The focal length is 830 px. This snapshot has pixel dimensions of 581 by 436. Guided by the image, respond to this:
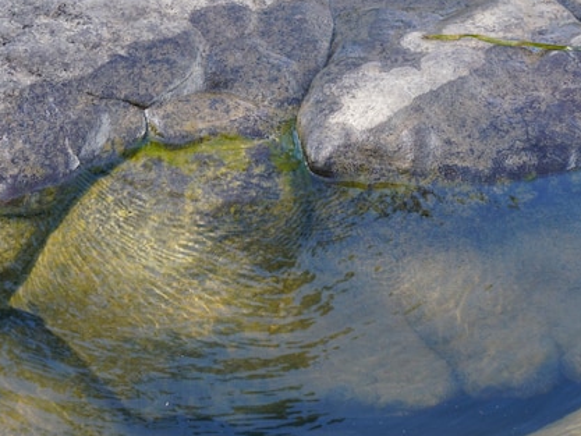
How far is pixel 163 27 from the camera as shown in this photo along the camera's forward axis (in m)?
4.00

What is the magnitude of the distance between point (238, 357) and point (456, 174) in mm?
1303

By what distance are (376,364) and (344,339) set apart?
0.52 feet

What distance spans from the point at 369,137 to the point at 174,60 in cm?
99

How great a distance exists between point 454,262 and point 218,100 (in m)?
1.31

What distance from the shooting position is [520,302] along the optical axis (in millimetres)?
3316

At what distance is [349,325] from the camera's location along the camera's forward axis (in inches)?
128

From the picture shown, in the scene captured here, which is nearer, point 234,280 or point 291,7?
point 234,280

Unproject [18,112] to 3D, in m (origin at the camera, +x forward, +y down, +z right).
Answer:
(3.58, -0.46, -1.18)

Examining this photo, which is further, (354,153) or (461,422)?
(354,153)

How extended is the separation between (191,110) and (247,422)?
4.96ft

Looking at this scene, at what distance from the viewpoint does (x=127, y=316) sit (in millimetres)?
3227

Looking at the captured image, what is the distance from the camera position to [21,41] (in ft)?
12.6

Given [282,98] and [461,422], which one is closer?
[461,422]

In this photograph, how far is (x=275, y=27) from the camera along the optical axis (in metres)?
4.18

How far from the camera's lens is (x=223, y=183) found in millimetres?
3574

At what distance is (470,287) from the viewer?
11.0 feet

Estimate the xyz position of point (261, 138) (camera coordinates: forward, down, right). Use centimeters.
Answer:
(376, -36, -13)

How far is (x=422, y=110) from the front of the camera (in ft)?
12.4

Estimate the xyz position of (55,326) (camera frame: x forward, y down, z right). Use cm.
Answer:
(321, 42, -91)

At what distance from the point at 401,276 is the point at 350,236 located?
30 cm
